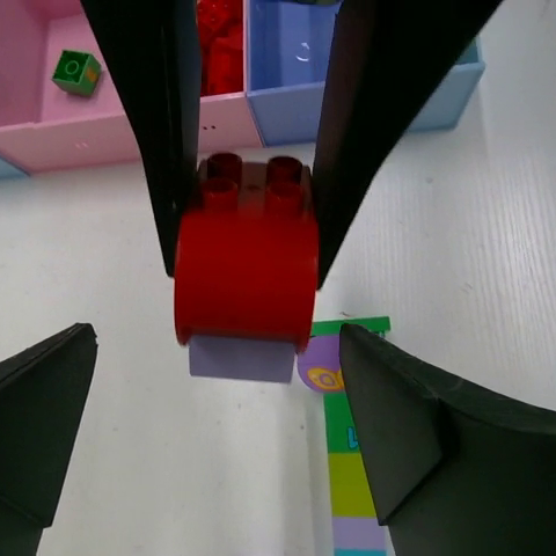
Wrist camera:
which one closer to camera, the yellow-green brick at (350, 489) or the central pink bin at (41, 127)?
The yellow-green brick

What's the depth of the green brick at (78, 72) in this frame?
About 40.7 centimetres

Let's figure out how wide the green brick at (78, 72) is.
About 3.9 centimetres

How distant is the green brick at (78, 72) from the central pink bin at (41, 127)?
About 9.6 centimetres

